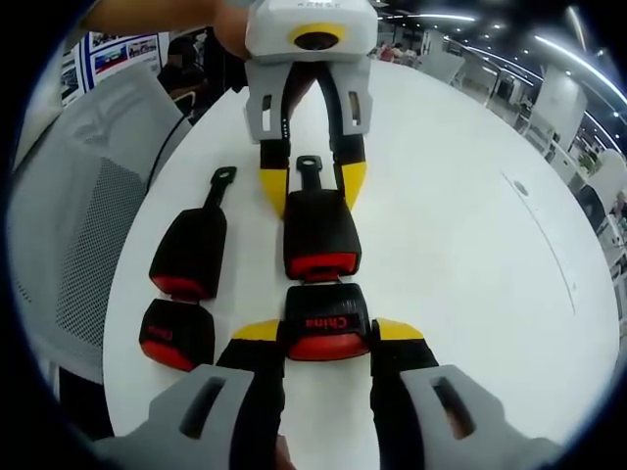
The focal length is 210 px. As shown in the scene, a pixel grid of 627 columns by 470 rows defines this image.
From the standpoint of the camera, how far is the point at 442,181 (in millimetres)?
244

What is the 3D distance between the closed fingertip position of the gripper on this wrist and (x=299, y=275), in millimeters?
42

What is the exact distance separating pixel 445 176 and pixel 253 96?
261 millimetres

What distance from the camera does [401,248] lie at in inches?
7.12

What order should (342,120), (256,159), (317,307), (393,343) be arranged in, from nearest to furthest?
(393,343)
(317,307)
(342,120)
(256,159)

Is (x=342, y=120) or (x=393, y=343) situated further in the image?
(x=342, y=120)

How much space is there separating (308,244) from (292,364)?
0.084 m

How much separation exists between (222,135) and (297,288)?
302mm

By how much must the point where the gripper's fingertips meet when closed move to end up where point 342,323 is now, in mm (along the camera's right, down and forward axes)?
(9, -9, -13)

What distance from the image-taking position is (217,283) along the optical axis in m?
0.139

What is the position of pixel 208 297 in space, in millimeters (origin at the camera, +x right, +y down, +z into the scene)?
(-79, 45, 127)

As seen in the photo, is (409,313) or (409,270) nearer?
(409,313)

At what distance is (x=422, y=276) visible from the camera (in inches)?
6.43

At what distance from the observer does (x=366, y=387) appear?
109mm

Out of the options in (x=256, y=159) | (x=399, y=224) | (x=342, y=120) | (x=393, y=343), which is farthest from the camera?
(x=256, y=159)

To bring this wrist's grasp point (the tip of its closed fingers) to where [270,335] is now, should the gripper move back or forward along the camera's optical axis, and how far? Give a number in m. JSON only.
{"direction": "back", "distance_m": 0.036}

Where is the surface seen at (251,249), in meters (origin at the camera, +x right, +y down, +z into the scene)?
(-0.058, 0.014, 0.171)

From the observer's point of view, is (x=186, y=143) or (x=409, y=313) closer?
(x=409, y=313)

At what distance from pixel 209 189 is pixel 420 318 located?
0.825 feet

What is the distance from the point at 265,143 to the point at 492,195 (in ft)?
1.087

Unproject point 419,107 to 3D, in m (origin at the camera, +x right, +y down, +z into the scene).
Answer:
(0.240, -0.302, 0.387)

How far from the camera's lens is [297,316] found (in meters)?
0.116

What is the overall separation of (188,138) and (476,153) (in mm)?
549

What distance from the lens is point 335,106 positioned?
0.453ft

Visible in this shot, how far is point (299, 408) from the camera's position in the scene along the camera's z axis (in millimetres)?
98

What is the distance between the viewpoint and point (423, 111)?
1.230ft

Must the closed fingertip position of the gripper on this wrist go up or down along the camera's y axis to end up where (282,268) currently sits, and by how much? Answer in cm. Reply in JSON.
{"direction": "up", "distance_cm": 3.4}
